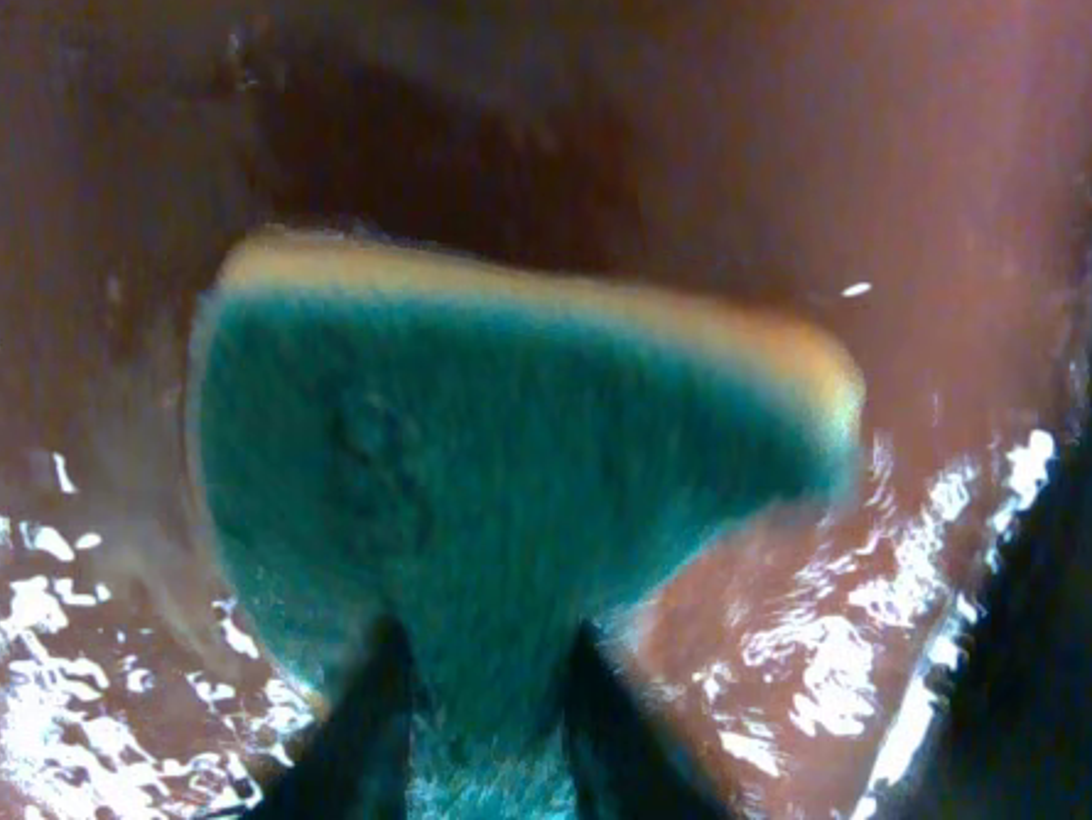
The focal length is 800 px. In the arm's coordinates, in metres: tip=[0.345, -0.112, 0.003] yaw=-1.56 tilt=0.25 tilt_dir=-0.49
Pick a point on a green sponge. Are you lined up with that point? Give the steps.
Green sponge: pixel (506, 450)
Spot straight below the gripper: (479, 661)
Offset right in the image ≈ 0.001 m
Offset up in the image ≈ 0.029 m
Image right, in the arm's axes = (cos(yaw), sin(yaw)) = (cos(-1.56), sin(-1.56)) = (0.011, -1.000)
Image up, in the arm's axes = (-sin(yaw), cos(yaw)) = (1.000, 0.011)
Move = offset right * image right + offset up * image up = 0.001 * (0.011, -1.000) + 0.029 * (1.000, 0.011) = (0.029, -0.001) m
New position = tip + move = (0.345, -0.112) + (0.029, -0.001) = (0.374, -0.113) m
Length of the move = sqrt(0.029^2 + (-0.001)^2) = 0.029 m
Lined up (within 0.02 m)? 0.029 >= 0.02, so no
